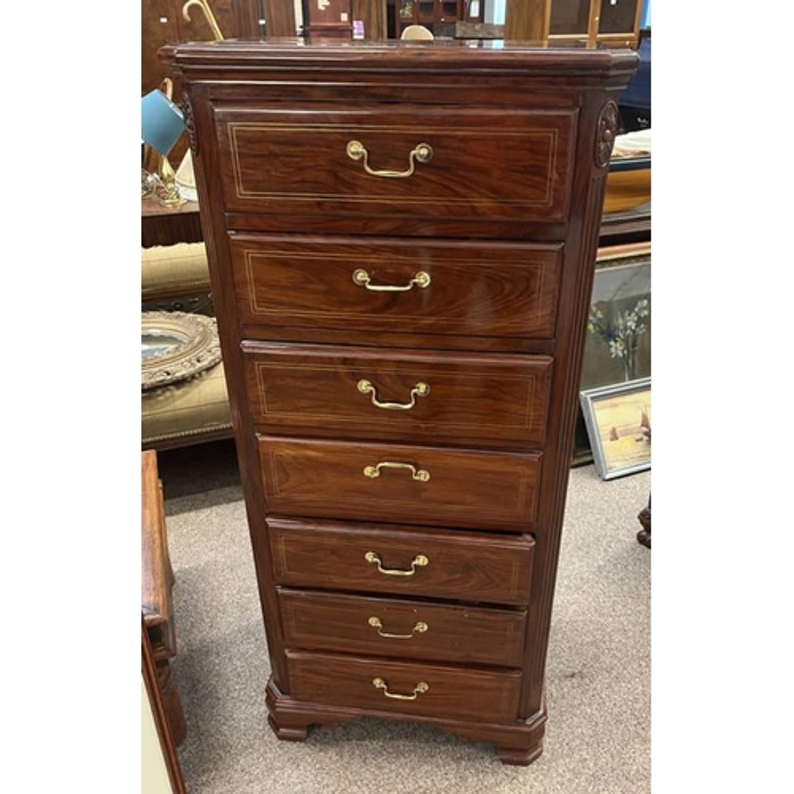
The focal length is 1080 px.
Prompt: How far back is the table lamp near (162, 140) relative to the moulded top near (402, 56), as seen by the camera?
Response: 1.56 metres

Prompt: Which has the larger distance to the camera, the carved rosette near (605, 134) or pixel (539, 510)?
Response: pixel (539, 510)

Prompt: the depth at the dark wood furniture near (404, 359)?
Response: 1.70 metres

